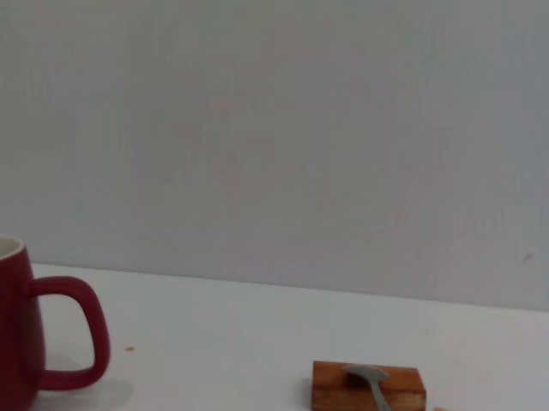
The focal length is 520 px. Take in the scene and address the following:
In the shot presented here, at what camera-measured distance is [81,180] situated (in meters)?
0.504

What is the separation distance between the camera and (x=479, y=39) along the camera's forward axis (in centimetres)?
40.7

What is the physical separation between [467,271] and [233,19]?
0.294m

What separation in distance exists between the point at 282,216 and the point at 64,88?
23.3 cm

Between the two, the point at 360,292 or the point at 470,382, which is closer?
the point at 470,382

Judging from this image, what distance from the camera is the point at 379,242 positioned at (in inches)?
18.24

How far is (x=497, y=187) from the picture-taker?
0.434 meters

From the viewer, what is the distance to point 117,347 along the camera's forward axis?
35.6 centimetres

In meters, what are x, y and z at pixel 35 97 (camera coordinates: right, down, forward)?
(-0.231, -0.104, 0.494)

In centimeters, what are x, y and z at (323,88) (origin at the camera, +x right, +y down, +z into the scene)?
(3.6, -9.9, 43.6)

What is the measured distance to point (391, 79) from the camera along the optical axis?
0.425m

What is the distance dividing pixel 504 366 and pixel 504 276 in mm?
120

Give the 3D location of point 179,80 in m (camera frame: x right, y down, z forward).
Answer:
(-0.088, -0.111, 0.459)

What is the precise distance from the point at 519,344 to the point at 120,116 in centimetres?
38.3

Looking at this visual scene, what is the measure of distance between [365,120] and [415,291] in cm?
16.1

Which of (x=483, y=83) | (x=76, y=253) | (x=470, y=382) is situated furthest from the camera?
(x=76, y=253)

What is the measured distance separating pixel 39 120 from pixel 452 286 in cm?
41.3

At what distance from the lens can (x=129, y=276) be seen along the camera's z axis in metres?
0.507

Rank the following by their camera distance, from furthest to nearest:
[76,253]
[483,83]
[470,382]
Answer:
1. [76,253]
2. [483,83]
3. [470,382]

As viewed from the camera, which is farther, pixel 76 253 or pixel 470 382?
pixel 76 253

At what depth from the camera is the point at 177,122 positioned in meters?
0.469

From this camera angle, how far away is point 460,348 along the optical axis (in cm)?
37.6

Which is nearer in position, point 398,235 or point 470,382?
point 470,382
